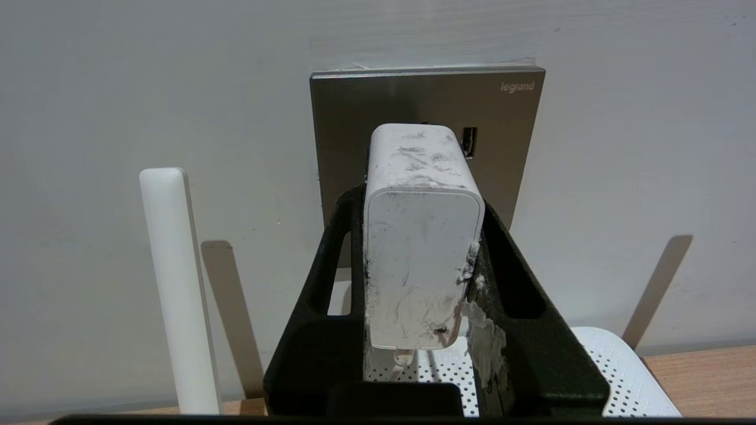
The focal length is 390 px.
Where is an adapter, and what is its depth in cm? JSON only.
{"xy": [420, 236], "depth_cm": 10.2}
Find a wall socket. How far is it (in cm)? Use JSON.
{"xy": [383, 101], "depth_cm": 14.6}
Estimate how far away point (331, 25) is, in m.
0.137
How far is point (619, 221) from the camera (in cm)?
19.9
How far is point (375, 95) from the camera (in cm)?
14.4
